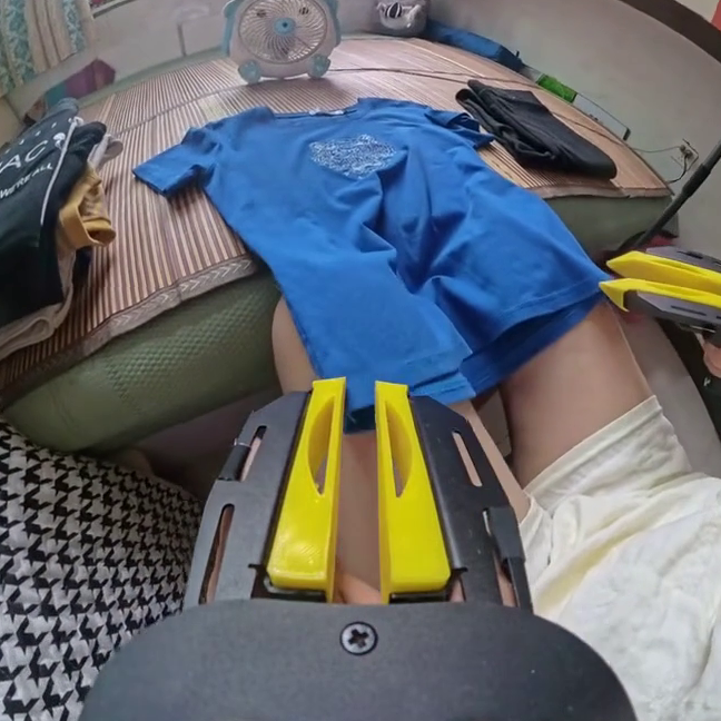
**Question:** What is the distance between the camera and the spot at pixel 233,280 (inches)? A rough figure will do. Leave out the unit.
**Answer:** 15

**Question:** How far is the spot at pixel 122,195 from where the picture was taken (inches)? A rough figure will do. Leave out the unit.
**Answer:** 17

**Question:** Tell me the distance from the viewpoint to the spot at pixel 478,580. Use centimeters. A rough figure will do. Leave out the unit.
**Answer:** 6

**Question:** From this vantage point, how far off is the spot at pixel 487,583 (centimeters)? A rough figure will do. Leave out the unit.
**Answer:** 5

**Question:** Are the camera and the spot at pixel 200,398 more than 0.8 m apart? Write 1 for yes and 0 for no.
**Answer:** 0

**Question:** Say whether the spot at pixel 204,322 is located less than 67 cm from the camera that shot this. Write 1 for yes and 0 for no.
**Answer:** 1

